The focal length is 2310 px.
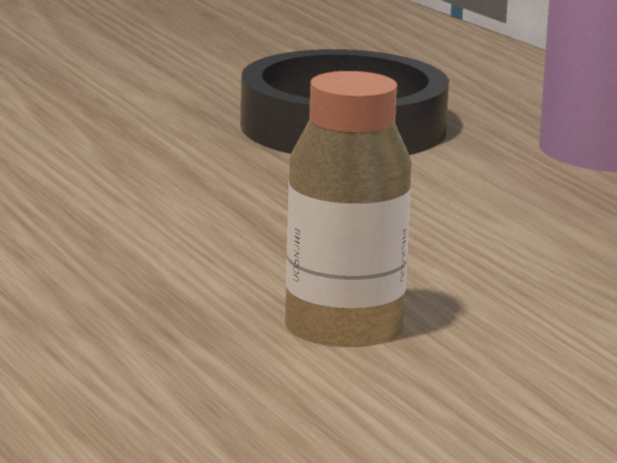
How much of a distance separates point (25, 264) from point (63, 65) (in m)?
0.274

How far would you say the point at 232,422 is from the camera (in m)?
0.754

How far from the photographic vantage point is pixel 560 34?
1.006m

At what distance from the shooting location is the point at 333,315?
2.666 ft

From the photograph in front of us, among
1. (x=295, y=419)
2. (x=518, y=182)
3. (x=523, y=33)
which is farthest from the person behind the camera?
(x=523, y=33)

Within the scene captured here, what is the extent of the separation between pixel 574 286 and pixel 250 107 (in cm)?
21.4

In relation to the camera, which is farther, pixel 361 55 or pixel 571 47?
pixel 361 55

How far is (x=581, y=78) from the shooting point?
1002 millimetres

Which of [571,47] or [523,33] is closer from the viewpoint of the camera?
[571,47]

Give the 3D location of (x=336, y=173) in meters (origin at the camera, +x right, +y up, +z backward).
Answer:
(0.010, 0.020, -0.795)

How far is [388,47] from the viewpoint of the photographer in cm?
118.8

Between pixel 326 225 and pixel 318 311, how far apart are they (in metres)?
0.033

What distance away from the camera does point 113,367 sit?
794mm

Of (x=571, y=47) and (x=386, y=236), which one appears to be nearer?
(x=386, y=236)

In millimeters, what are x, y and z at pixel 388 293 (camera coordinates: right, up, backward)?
(28, -22, -816)

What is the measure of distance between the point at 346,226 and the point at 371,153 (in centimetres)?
2.7

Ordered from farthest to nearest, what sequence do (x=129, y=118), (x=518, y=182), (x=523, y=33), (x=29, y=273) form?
(x=523, y=33) > (x=129, y=118) > (x=518, y=182) > (x=29, y=273)

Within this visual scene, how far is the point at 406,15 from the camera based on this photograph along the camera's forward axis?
124.9 cm

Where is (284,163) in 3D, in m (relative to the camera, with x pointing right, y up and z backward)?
(-0.010, 0.030, -1.006)

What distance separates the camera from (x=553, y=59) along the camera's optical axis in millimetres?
1014

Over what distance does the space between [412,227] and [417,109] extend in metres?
0.097

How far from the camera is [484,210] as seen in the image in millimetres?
957

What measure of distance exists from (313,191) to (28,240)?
0.508 feet
